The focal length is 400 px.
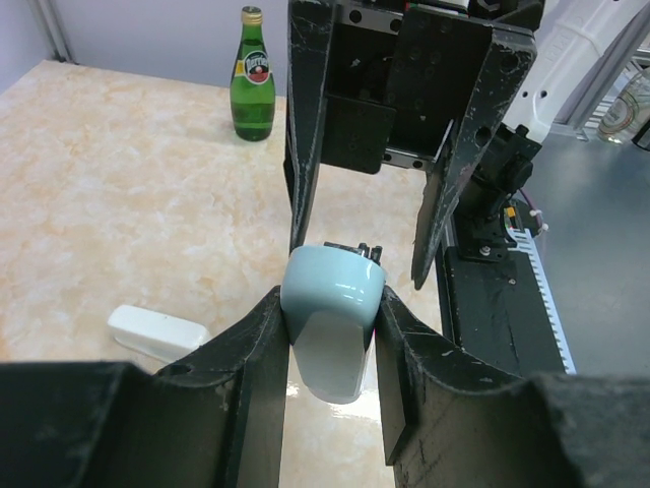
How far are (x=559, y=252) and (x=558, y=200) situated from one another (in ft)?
0.385

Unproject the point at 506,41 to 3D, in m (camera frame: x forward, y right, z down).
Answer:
(0.168, 0.075, -0.087)

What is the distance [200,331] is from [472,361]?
32.1 cm

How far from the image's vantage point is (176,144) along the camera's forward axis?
60.9cm

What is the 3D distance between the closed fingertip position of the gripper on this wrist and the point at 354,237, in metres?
0.384

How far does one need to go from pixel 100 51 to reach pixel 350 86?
31.00 inches

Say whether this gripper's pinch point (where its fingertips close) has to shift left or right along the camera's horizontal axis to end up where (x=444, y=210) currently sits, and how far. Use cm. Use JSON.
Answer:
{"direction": "right", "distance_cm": 5.4}

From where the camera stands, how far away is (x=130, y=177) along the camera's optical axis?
55.2 centimetres

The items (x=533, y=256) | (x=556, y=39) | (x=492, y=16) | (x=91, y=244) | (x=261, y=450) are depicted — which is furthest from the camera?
(x=533, y=256)

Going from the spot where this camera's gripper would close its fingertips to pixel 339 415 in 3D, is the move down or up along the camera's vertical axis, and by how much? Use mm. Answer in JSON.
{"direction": "down", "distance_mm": 145}

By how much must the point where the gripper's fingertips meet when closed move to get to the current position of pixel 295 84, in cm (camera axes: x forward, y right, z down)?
(3.3, -1.7, -9.3)

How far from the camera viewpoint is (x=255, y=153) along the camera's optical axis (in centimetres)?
62.0

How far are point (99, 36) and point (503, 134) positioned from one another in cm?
75.8

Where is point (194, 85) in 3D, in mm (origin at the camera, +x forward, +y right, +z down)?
(725, -250, -292)

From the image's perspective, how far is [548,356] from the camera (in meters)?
0.440

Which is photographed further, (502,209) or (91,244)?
(502,209)

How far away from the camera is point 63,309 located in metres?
0.413

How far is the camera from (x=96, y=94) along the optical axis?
0.672 metres

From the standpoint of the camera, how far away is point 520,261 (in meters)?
0.529

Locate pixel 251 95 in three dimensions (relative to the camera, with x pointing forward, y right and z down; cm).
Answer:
(57.6, -11.5, -21.7)

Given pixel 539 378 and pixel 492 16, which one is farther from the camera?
pixel 492 16

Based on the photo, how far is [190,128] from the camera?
0.641 metres

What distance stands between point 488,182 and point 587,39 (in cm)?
18.0

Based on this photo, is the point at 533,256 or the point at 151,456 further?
the point at 533,256

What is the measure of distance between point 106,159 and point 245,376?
60.4 cm

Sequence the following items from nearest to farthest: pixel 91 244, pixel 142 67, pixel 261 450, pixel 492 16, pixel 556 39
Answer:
pixel 261 450 < pixel 492 16 < pixel 556 39 < pixel 91 244 < pixel 142 67

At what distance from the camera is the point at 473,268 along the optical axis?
0.515 metres
